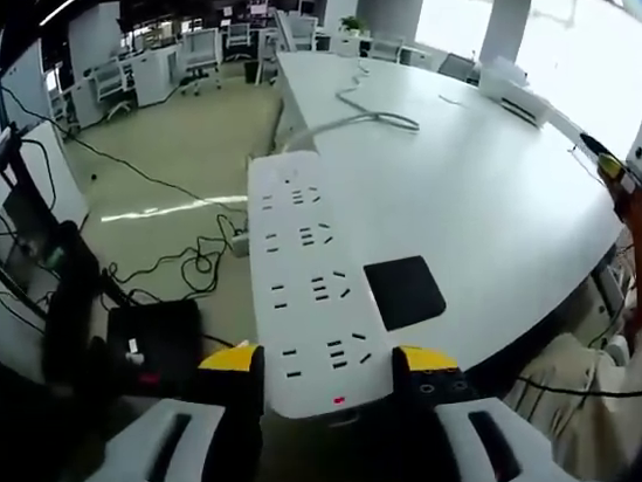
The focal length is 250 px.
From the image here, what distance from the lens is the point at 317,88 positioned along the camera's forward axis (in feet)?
1.49

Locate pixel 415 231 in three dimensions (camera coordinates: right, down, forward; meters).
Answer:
(0.084, -0.009, 0.207)

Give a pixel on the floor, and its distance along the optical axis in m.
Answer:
(173, 165), 1.469 m

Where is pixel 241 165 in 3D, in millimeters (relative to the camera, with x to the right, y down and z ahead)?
(-522, -491, 1501)

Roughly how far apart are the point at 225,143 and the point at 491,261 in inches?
75.25

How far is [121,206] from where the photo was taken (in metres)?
1.18

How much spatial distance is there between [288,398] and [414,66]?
3.90m

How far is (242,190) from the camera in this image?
1339 mm

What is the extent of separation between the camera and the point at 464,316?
0.16 m

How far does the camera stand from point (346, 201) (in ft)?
0.73

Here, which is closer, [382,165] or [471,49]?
[382,165]

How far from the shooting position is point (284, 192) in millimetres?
205

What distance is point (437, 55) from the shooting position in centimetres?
287.7

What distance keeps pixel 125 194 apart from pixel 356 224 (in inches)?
68.13

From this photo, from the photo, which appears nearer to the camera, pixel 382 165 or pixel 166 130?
pixel 382 165

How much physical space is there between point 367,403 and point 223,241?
1103 mm

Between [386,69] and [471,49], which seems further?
[471,49]

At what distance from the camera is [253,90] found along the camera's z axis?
2.60 metres
